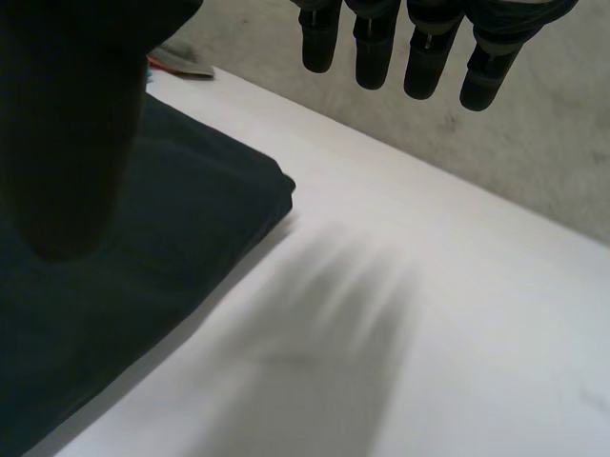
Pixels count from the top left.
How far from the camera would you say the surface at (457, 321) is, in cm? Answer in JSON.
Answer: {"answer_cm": 27.7}
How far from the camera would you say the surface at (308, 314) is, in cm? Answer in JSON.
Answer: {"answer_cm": 23.8}
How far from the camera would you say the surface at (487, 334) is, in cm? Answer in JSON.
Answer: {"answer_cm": 27.4}
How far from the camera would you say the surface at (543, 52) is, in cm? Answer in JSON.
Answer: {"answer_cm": 50.4}
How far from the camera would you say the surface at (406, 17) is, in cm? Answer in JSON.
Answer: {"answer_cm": 57.1}
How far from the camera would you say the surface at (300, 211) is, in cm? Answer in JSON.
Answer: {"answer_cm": 34.5}
